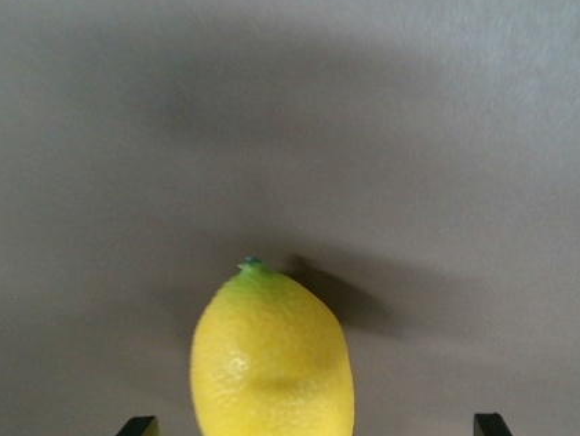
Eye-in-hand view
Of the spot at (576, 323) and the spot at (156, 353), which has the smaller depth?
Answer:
spot at (576, 323)
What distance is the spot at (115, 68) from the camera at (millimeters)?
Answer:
213
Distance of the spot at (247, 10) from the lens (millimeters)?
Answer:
196
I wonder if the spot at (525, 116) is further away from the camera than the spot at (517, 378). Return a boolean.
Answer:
False
